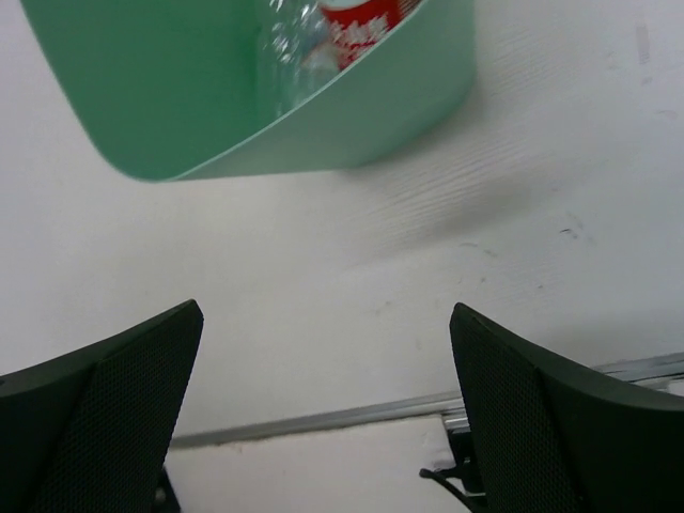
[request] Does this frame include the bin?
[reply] Yes.
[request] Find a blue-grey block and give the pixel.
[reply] No blue-grey block visible.
